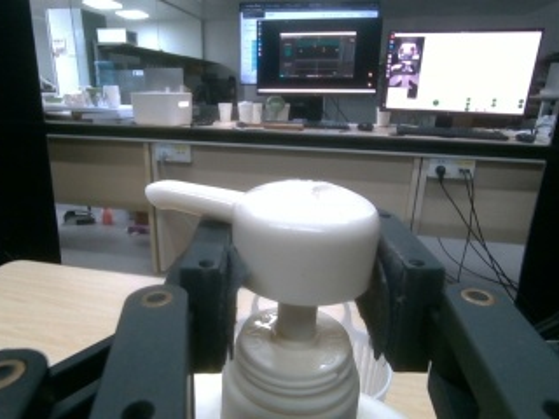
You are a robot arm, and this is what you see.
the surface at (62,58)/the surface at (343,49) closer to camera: surface at (343,49)
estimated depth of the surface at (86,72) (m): 4.6
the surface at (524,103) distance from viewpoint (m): 1.7
